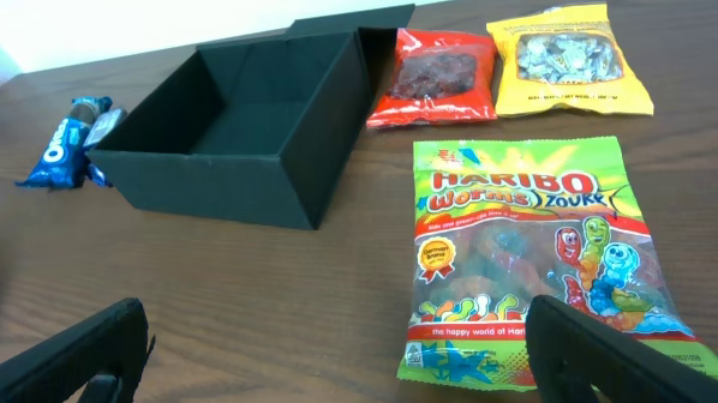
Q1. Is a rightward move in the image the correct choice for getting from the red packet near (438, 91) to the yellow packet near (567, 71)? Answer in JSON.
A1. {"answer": "yes"}

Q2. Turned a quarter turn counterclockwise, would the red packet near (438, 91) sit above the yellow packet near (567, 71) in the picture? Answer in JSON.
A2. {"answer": "no"}

